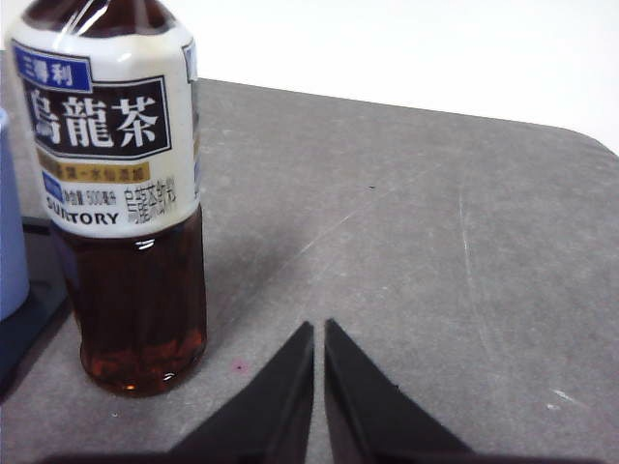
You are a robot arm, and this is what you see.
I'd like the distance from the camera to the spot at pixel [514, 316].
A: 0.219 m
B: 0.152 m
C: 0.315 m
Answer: C: 0.315 m
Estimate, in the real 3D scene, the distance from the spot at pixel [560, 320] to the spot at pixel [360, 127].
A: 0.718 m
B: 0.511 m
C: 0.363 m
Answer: C: 0.363 m
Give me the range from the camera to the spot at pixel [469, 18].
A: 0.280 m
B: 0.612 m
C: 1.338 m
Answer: B: 0.612 m
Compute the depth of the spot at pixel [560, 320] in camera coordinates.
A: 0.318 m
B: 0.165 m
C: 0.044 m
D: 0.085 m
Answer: A: 0.318 m
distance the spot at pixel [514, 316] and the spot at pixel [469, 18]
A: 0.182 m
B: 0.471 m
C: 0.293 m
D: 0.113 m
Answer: B: 0.471 m
